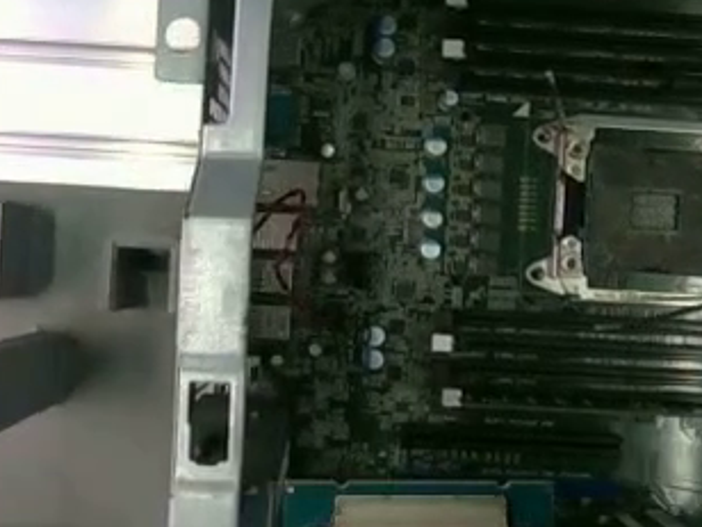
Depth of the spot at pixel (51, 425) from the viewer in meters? 0.380 metres
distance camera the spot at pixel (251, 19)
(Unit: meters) 0.232 metres
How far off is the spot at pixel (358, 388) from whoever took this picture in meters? 0.370 metres
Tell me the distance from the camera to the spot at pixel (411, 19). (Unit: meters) 0.368 metres
